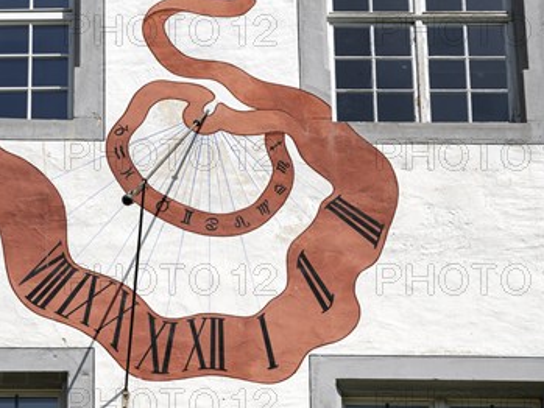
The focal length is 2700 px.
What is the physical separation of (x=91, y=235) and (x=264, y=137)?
1.20 metres

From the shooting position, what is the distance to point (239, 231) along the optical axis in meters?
15.3

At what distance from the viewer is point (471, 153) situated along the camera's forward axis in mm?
15557

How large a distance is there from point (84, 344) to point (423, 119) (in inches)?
99.5

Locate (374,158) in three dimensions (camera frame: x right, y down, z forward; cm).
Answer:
(59, -26, 1555)

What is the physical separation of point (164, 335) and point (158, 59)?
1793mm

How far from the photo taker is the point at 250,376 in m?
14.8

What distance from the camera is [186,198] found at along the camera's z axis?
50.3ft

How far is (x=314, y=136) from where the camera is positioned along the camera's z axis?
15.6 m

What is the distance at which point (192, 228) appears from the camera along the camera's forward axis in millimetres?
15237

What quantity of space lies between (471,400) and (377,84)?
2120 millimetres

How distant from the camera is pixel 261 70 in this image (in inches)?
622

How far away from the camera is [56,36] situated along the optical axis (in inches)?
633

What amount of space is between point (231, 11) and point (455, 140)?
5.08 ft

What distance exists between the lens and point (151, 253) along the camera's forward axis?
15.1 m

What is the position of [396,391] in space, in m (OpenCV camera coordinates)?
(0.69, 1.04, 14.97)

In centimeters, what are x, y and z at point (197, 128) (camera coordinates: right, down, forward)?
(-43, -44, 1559)

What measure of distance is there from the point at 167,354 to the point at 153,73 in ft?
5.95
